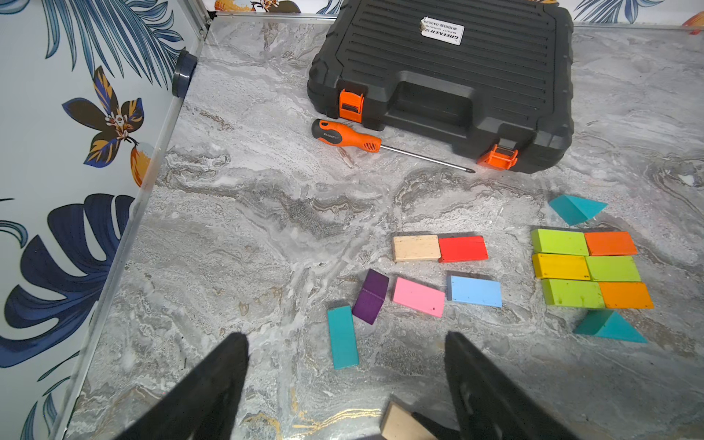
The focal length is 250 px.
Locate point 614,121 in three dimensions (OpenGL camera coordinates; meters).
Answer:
(0.446, 0.134, -0.408)

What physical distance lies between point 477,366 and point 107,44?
0.534 meters

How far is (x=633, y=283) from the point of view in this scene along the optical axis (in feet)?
1.000

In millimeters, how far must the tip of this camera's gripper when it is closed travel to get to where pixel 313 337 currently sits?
233

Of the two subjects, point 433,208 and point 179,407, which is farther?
point 433,208

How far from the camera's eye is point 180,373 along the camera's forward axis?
0.290m

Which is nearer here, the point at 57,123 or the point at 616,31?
the point at 57,123

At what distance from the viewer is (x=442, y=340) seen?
29.9 centimetres

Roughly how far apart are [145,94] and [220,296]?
35.2cm

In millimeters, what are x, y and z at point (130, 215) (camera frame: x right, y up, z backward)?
(-350, -12, -399)

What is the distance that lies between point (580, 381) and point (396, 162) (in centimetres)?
33.4

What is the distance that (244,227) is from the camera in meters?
0.352

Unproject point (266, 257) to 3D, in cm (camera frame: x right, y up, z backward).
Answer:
(-10.9, -6.3, -33.7)

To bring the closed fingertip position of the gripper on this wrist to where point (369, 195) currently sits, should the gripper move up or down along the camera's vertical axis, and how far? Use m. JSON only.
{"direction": "up", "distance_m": 0.068}

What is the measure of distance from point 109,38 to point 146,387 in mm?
439

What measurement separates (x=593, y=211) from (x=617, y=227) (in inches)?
2.51

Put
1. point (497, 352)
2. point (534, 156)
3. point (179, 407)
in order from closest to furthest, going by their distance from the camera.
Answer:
point (179, 407), point (497, 352), point (534, 156)

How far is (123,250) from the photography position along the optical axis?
376 millimetres

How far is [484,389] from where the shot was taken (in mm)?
71

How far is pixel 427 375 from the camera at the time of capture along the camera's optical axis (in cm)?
28.7

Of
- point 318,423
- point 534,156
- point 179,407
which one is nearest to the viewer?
point 179,407

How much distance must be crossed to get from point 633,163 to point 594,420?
348mm

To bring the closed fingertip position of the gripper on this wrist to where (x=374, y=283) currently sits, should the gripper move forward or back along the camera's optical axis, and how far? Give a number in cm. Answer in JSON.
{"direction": "forward", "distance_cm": 21.2}

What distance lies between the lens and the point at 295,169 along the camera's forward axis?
384mm

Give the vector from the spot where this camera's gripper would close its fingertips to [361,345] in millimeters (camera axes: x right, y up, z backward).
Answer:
(18, -106, -203)

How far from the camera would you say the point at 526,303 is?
312 mm

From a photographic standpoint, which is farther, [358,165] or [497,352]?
[358,165]
